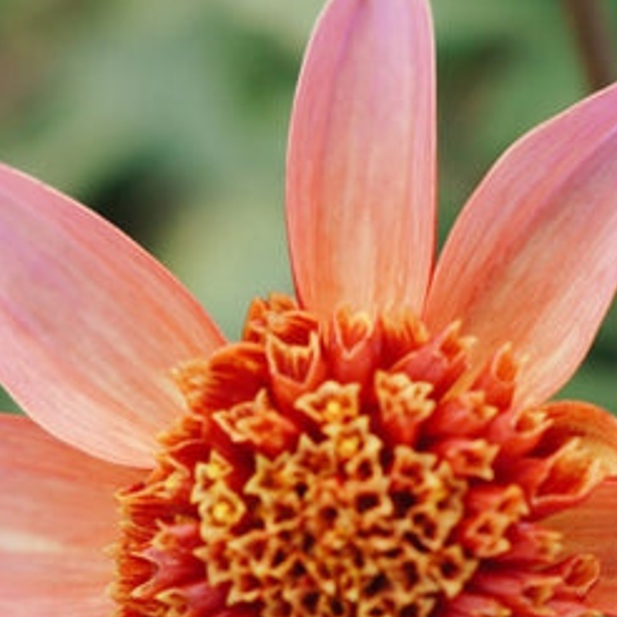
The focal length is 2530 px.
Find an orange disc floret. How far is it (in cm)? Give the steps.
Pixel: (354, 545)
Endpoints: (124, 505), (590, 585)
Span in pixels = sqrt((590 - 124)**2 + (585 - 505)**2) = 473 px
Real span ~ 3.7 cm
Depth = focal length * real span / span in pixels = 2530 * 3.7 / 473 = 19.8 cm
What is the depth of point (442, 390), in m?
0.20
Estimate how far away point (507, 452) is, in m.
0.20
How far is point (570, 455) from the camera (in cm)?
19.5
